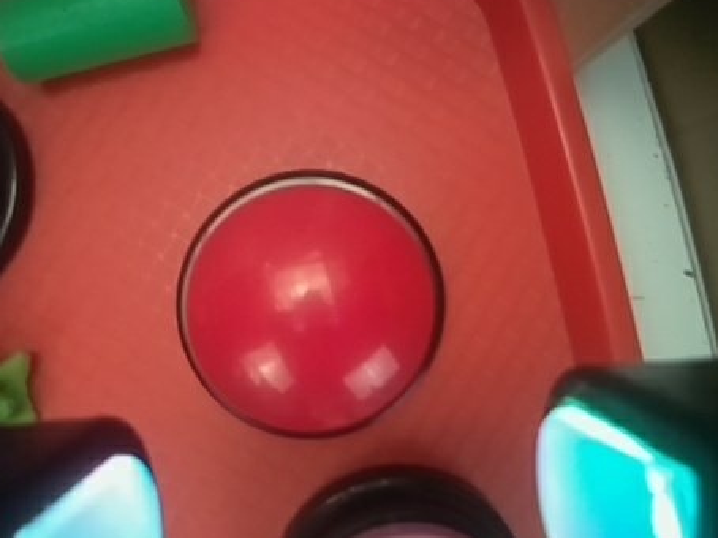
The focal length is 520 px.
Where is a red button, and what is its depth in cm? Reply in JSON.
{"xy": [310, 290], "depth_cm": 14.2}
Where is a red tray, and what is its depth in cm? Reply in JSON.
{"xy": [381, 48], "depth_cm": 18.7}
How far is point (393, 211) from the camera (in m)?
0.154
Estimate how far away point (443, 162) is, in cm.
18.7
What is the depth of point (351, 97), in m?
0.186
